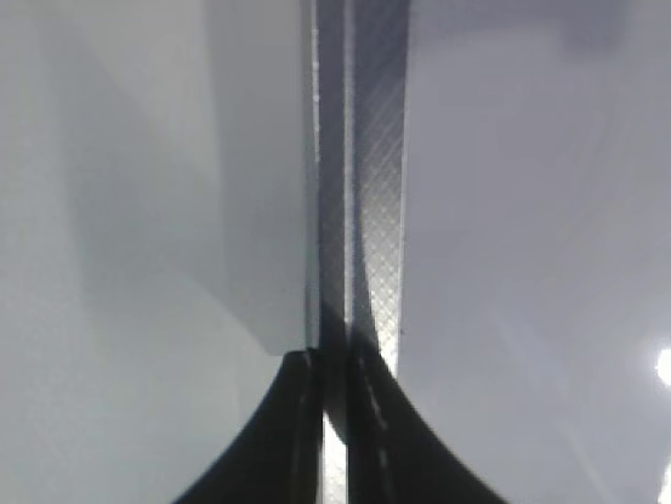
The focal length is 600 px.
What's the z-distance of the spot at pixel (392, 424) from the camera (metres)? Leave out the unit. 0.089
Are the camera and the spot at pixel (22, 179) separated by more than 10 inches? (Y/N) N
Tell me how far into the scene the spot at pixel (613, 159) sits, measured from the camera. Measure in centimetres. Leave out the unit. 11.5
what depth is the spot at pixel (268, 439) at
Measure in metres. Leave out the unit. 0.085
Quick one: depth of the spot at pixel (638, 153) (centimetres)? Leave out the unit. 11.5
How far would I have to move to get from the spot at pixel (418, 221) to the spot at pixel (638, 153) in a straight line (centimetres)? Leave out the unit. 4.4
